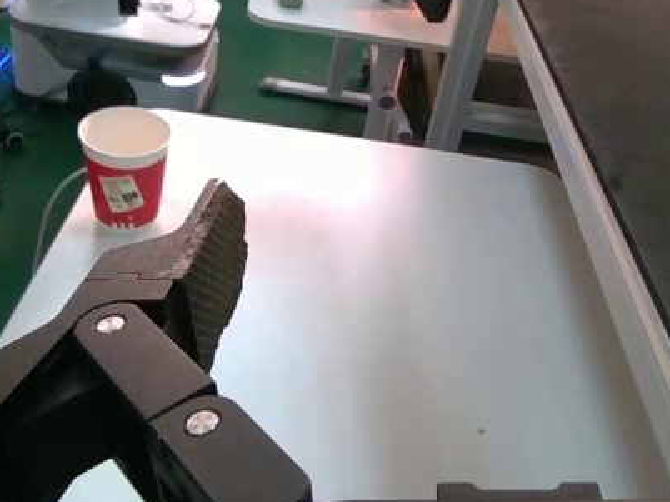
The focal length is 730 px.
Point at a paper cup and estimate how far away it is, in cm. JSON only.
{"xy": [125, 132], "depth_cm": 66.7}
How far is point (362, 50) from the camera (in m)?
2.354
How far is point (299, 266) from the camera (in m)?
0.721
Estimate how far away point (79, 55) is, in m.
1.936
